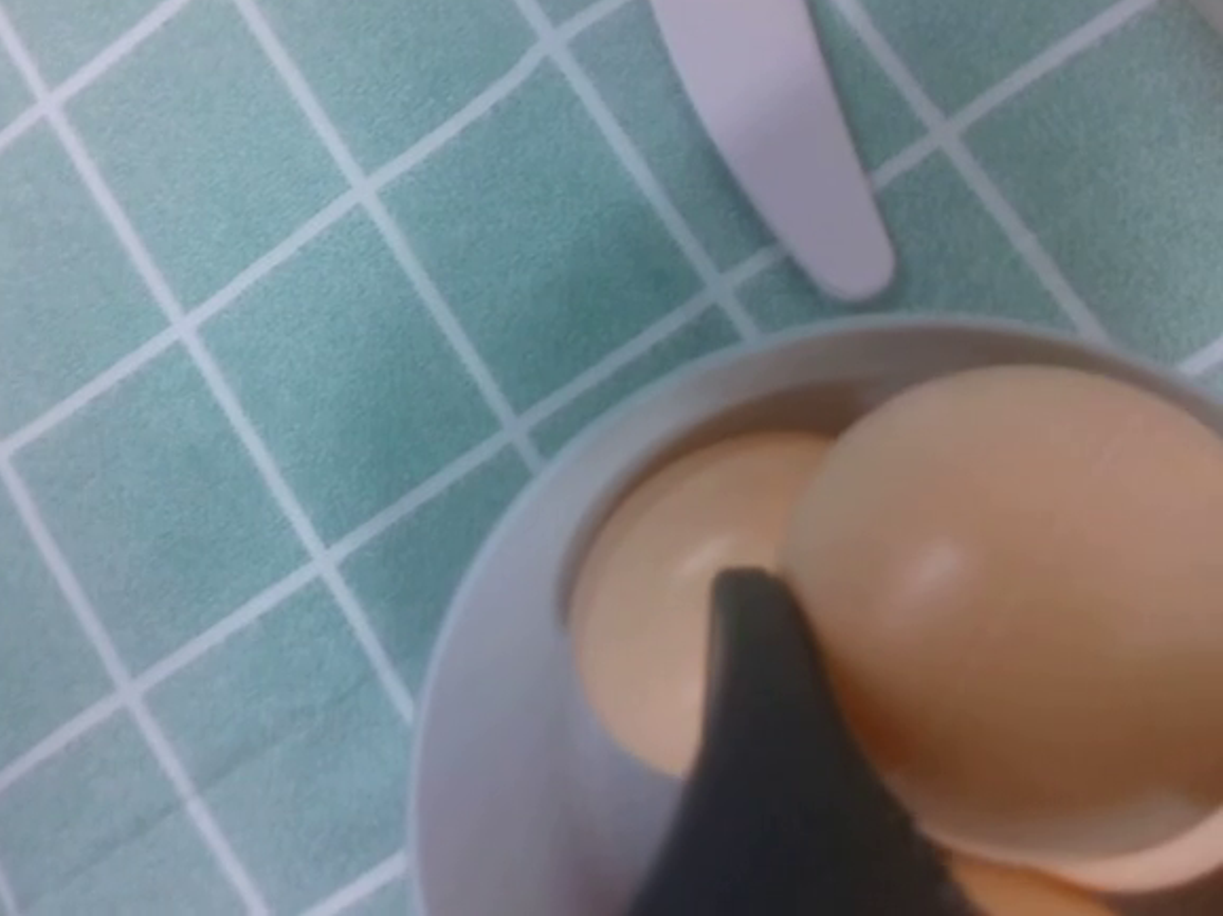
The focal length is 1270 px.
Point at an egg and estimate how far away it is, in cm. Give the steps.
Position in the image: (1004, 544)
Edges: (1004, 369), (1004, 853)
Span in pixels = 853 - 369 = 484 px
Physical span ≈ 4.2 cm
Depth = focal length * physical span / span in pixels = 1270 * 4.2 / 484 = 11.0 cm
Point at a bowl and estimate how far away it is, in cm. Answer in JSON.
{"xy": [538, 819], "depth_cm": 18.2}
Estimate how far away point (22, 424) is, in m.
0.222
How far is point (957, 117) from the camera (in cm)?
18.6
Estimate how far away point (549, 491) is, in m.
0.160
